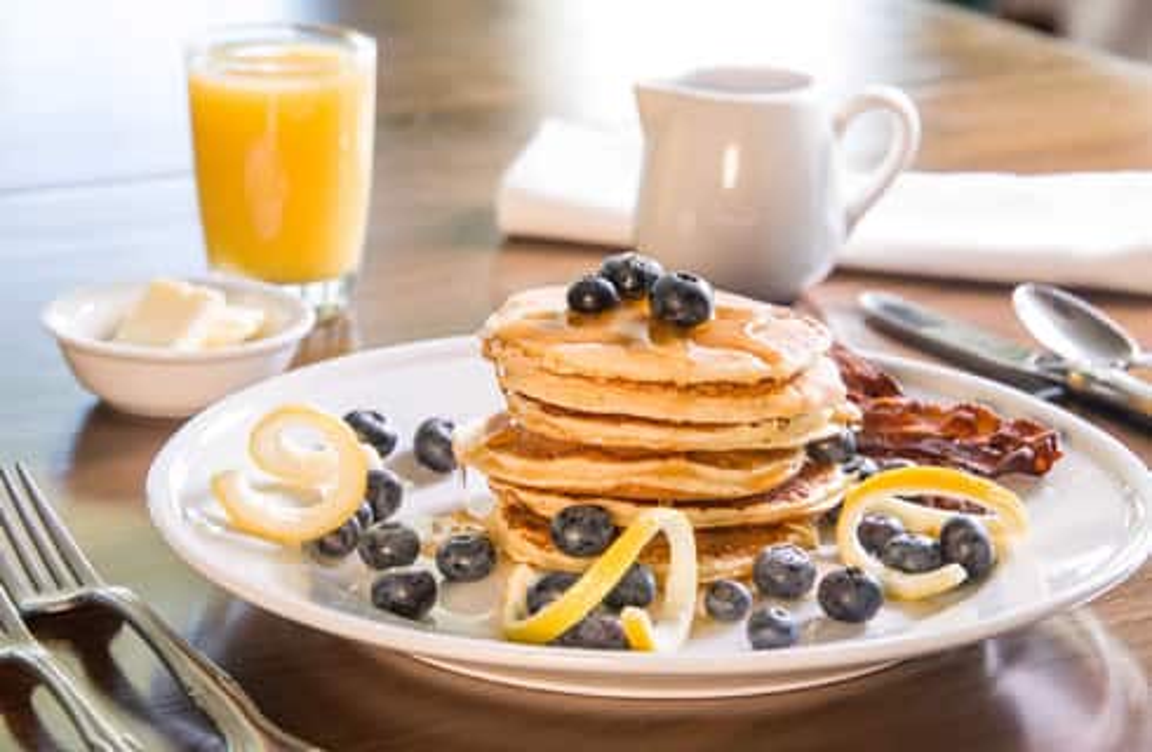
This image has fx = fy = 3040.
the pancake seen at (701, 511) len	0.09 m.
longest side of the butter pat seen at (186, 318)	0.04 m.
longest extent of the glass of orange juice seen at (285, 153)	0.10 m.
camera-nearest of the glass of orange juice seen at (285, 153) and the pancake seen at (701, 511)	The pancake.
